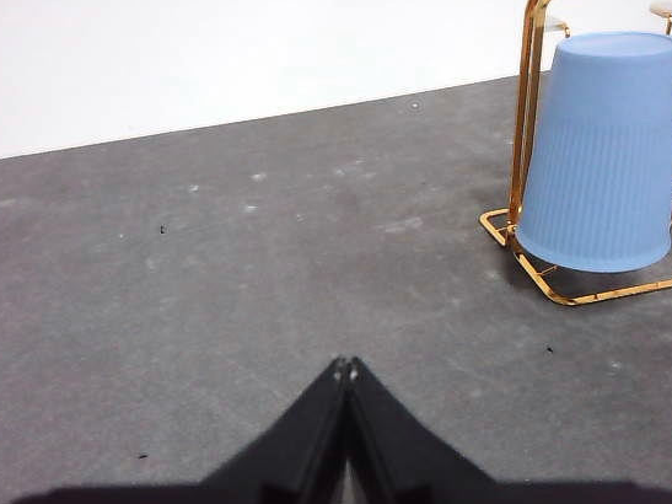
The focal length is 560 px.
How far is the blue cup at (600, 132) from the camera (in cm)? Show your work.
Actual size ~ 12.0 cm
Endpoints: (591, 271), (607, 32)
Apparent size = sqrt((607 - 591)**2 + (271 - 32)**2) = 240 px
Distance = focal length * actual size / apparent size = 560 * 12.0 / 240 = 28.0 cm
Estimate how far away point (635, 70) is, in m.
0.251
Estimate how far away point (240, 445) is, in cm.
27.1
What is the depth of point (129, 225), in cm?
47.8
